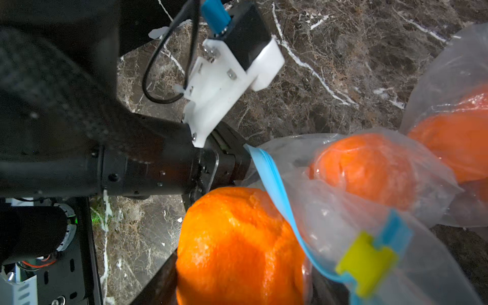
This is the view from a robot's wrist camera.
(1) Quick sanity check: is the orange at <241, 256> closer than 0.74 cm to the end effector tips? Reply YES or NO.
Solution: NO
